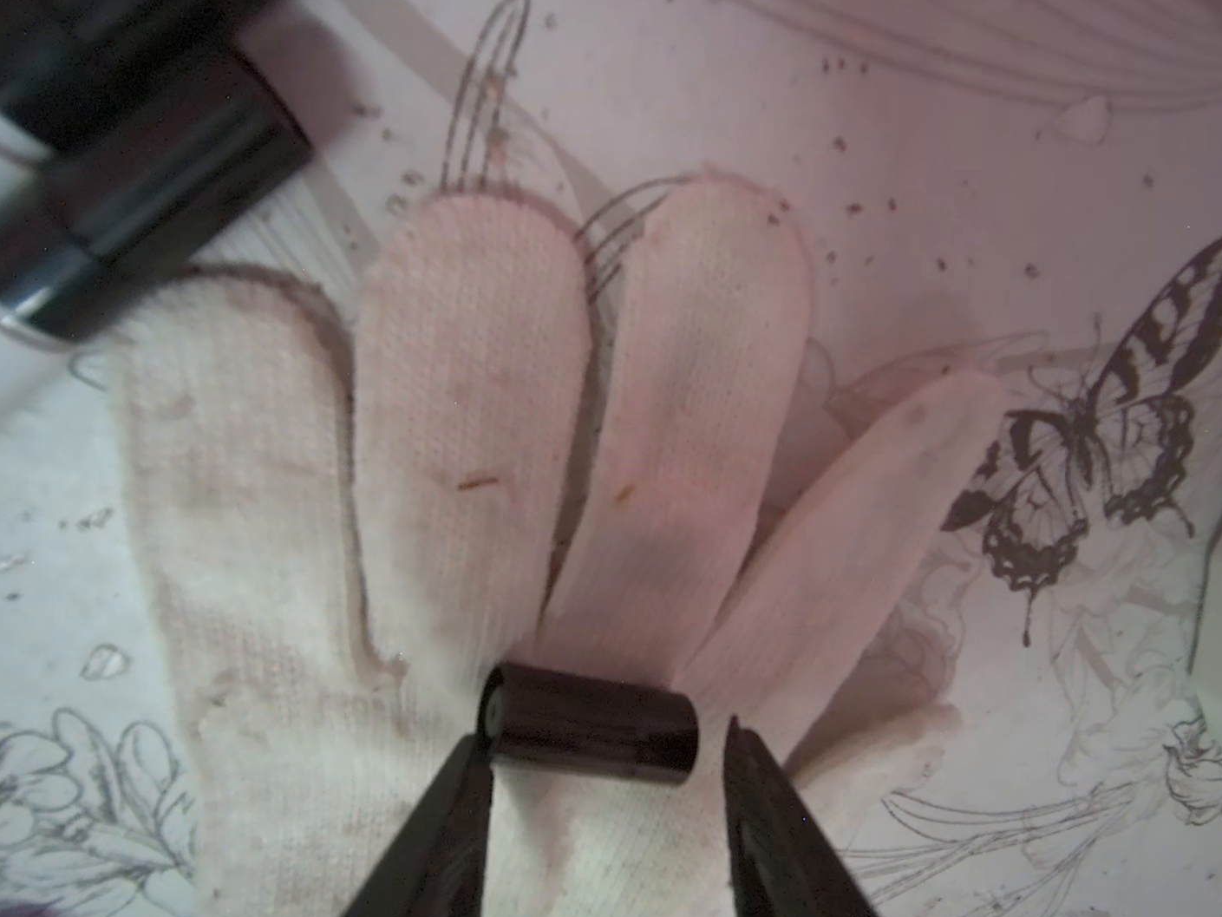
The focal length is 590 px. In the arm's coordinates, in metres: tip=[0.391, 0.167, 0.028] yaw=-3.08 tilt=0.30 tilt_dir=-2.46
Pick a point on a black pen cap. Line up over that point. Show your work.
Black pen cap: at (591, 736)
Where the gripper would land: (610, 773)
Error right in the picture ~ -0.003 m
Error up in the picture ~ 0.011 m
Picture right, in the arm's axes = (cos(yaw), sin(yaw)) = (cos(-3.08), sin(-3.08)) = (-0.998, -0.062)
Picture up, in the arm's axes = (-sin(yaw), cos(yaw)) = (0.062, -0.998)
Move = error right * picture right + error up * picture up = -0.003 * (-0.998, -0.062) + 0.011 * (0.062, -0.998) = (0.004, -0.011) m
New position = tip + move = (0.391, 0.167) + (0.004, -0.011) = (0.395, 0.156) m
Length of the move = sqrt(0.004**2 + (-0.011)**2) = 0.012 m
Lined up already (within 0.02 m)? 0.012 < 0.02, so yes
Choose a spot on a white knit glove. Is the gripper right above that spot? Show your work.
White knit glove: at (420, 470)
Where the gripper would land: (610, 773)
Error right in the picture ~ -0.026 m
Error up in the picture ~ 0.047 m
Picture right, in the arm's axes = (cos(yaw), sin(yaw)) = (cos(-3.08), sin(-3.08)) = (-0.998, -0.062)
Picture up, in the arm's axes = (-sin(yaw), cos(yaw)) = (0.062, -0.998)
Move = error right * picture right + error up * picture up = -0.026 * (-0.998, -0.062) + 0.047 * (0.062, -0.998) = (0.029, -0.045) m
New position = tip + move = (0.391, 0.167) + (0.029, -0.045) = (0.420, 0.122) m
Length of the move = sqrt(0.029**2 + (-0.045)**2) = 0.054 m
Lined up (within 0.02 m)? 0.054 >= 0.02, so no
